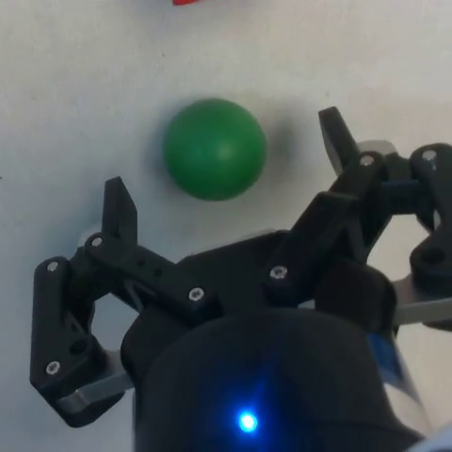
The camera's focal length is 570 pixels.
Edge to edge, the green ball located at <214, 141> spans 4.3 centimeters.
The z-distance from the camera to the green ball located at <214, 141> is 23.1 centimeters.
